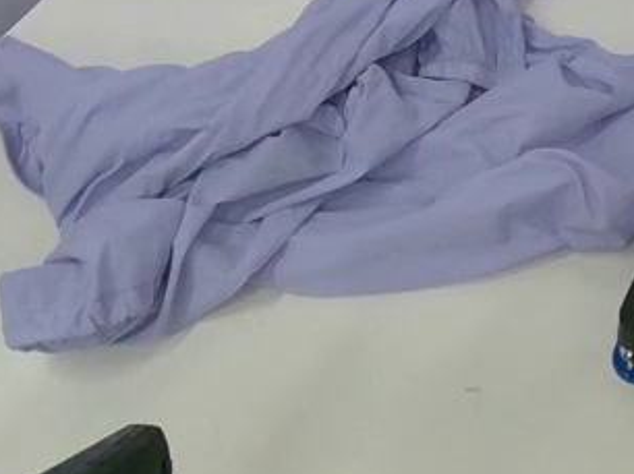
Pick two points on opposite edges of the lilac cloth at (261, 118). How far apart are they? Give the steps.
Physical size ≈ 47.9 cm
Edges: (15, 169), (601, 49)
Apparent size = √((601 − 15)² + (169 − 49)²) = 598 px
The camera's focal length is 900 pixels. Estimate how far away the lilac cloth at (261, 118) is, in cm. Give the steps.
Depth = focal length × physical size ÷ apparent size = 900 × 47.9 ÷ 598 = 72.1 cm
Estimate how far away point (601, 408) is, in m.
0.58
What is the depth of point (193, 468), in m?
0.61
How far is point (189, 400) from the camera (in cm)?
63.7
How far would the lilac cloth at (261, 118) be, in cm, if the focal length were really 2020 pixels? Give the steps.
Depth = focal length × physical size ÷ apparent size = 2020 × 47.9 ÷ 598 = 161.8 cm
